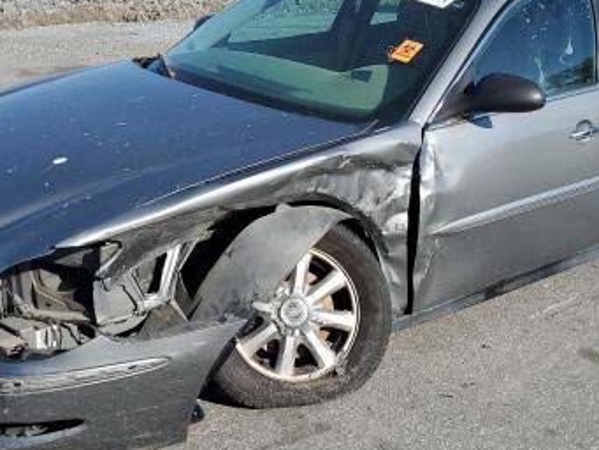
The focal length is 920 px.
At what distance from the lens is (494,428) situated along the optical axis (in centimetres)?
326

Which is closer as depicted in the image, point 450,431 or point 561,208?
point 450,431

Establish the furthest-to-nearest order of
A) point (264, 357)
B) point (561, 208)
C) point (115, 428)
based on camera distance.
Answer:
1. point (561, 208)
2. point (264, 357)
3. point (115, 428)

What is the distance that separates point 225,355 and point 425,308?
94 cm

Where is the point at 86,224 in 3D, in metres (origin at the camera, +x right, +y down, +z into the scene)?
(-0.63, 0.00, 2.73)

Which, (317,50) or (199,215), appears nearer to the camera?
(199,215)

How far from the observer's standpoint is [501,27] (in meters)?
3.69

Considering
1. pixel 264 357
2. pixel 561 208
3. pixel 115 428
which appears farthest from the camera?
pixel 561 208

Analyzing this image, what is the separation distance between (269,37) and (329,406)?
1.78 metres

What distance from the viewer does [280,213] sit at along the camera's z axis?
309cm

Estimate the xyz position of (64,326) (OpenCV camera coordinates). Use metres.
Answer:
(-0.70, 0.30, 2.75)

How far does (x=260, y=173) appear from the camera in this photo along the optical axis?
301 cm

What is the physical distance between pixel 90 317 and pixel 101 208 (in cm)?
33

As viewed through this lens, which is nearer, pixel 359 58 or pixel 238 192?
pixel 238 192

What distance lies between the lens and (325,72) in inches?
148

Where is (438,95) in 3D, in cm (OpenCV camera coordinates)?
(52, -49, 345)

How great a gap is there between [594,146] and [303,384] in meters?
1.68

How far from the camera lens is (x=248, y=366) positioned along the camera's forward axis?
316cm

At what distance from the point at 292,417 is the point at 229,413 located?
224 millimetres

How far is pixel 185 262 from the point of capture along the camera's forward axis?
9.84ft

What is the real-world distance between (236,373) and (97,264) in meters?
0.67

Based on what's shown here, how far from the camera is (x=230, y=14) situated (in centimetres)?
455

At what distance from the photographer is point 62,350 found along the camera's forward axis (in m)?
2.69
